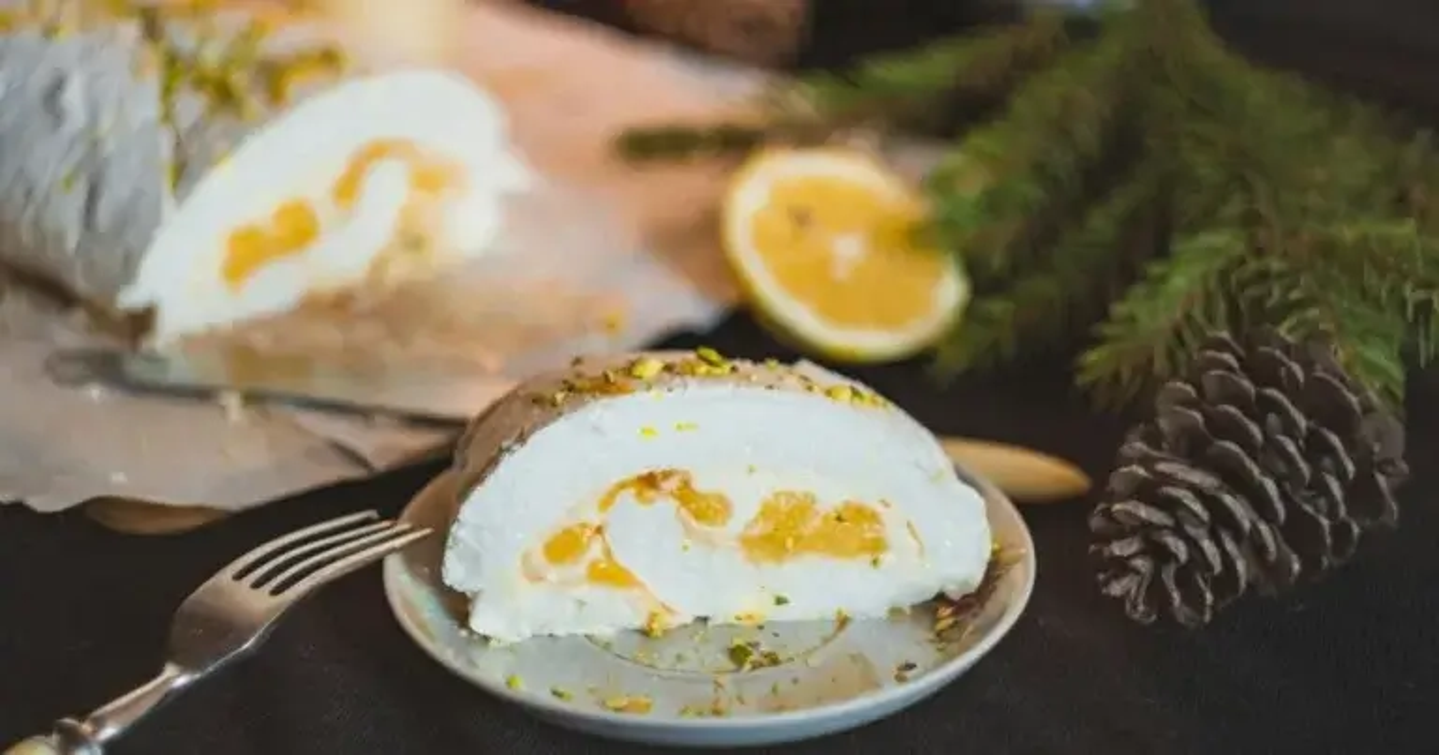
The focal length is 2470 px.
**Seen from the camera, which is farther off, the plate rim or the cake knife?
A: the plate rim
B: the cake knife**
B

**Which is farther out, the meringue roll cake slice near (701,501) or the yellow fruit piece near (838,255)?
A: the meringue roll cake slice
B: the yellow fruit piece**
B

**Planning a pinch grasp on the pine cone near (1246,480): how wide is it?
A: 0.053 meters
B: 0.032 meters**
A

**Tell me the actual length of the cake knife.
A: 0.177 meters
B: 0.269 meters
C: 0.408 meters**
B

